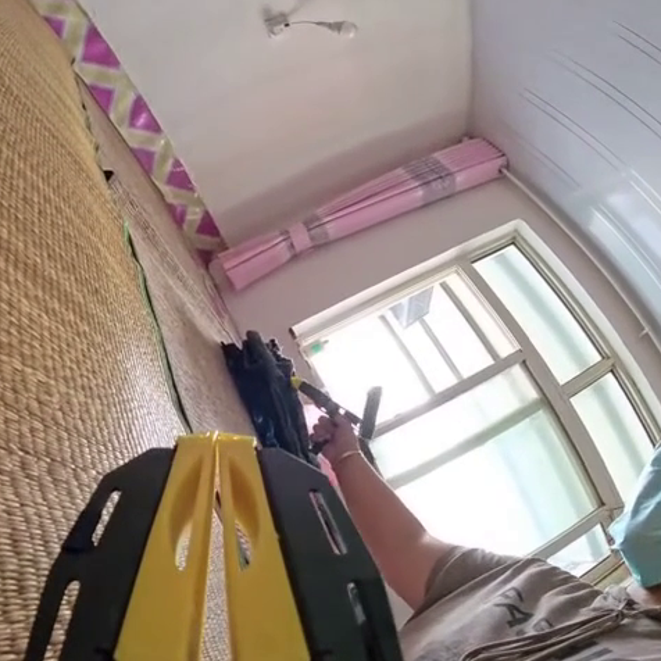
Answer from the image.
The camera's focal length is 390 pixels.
Give me the direct distance from pixel 408,225 to pixel 289,646. In metres, please. Answer in JSON.
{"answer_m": 3.27}
Estimate the distance between the camera and pixel 408,225. In metres, please. Answer in JSON.
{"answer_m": 3.14}
Not the pixel distance, the real one: how far is pixel 446,350 from pixel 529,170 (metres)? Answer in JSON.
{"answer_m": 1.75}
